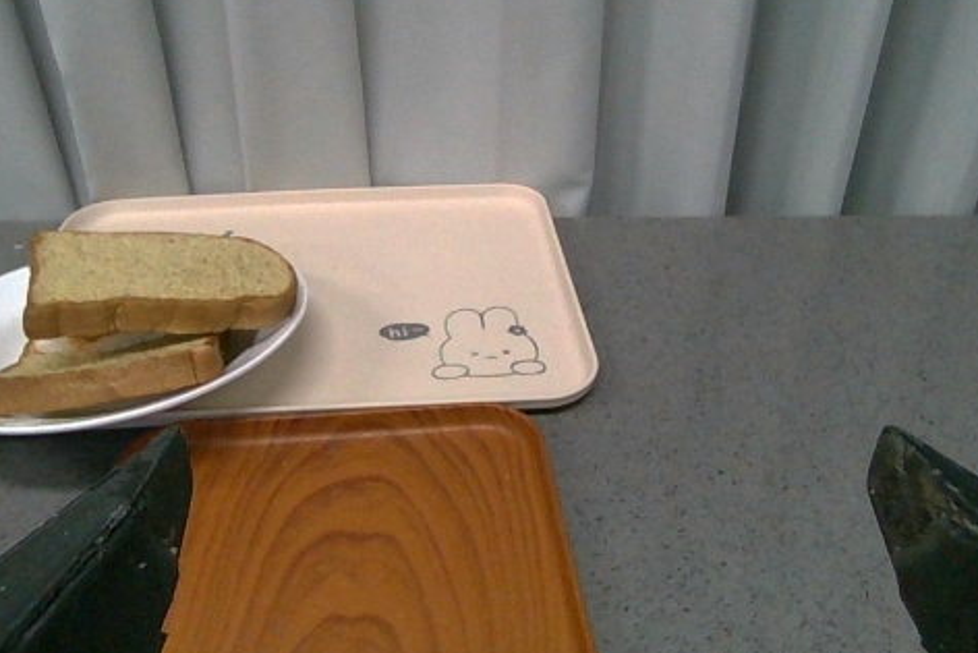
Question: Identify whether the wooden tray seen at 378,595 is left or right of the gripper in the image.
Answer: Left, judging by the image.

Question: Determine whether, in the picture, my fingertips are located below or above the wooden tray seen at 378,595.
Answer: In the picture, the fingertips are above the wooden tray seen at 378,595.

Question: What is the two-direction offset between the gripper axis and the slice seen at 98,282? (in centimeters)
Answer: Shift 19.4 cm left and 15.8 cm down.

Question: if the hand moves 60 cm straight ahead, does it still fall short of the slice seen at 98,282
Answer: no

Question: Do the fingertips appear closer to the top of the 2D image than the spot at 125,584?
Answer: Yes.

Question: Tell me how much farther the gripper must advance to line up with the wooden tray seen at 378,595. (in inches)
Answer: 6.5 in along the approach axis.

